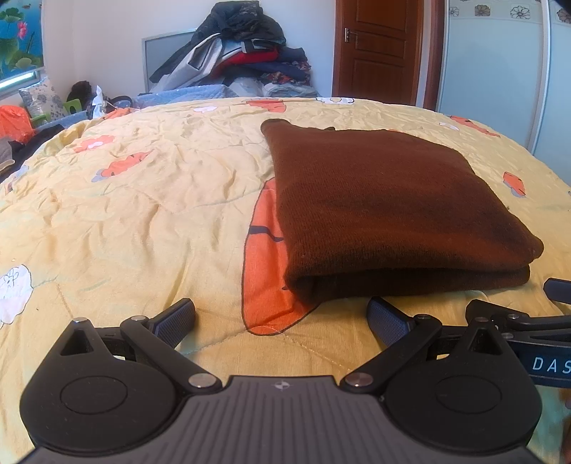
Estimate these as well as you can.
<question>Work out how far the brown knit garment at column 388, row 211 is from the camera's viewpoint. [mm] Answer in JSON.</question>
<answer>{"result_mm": 172}</answer>
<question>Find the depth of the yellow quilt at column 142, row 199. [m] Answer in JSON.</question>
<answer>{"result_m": 0.247}</answer>
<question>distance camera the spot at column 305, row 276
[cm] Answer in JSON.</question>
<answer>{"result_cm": 14.6}</answer>
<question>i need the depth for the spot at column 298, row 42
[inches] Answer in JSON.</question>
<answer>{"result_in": 79.7}</answer>
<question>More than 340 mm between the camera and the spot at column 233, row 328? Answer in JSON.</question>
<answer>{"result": false}</answer>
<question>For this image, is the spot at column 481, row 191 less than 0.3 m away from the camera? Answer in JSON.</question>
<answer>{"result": true}</answer>
